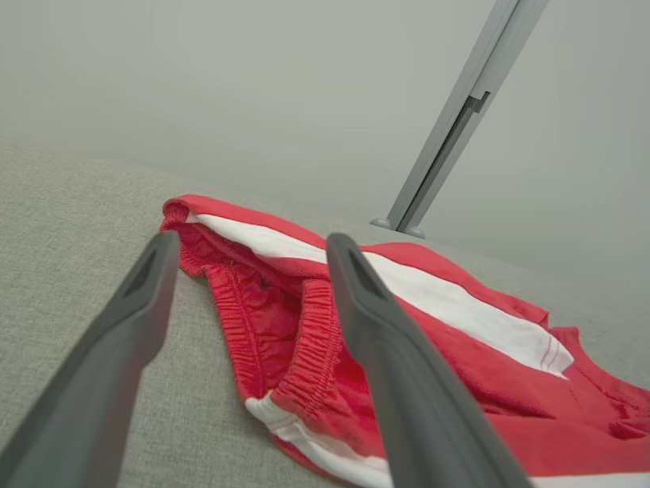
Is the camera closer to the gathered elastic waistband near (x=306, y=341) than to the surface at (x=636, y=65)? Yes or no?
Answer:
yes
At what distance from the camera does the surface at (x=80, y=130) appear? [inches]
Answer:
around 25.0 inches
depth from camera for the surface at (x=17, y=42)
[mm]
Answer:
around 549 millimeters
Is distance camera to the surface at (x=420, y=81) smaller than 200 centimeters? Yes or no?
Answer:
yes
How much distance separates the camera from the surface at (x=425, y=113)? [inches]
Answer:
around 26.0 inches
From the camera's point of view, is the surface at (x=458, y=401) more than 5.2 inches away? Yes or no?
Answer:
no
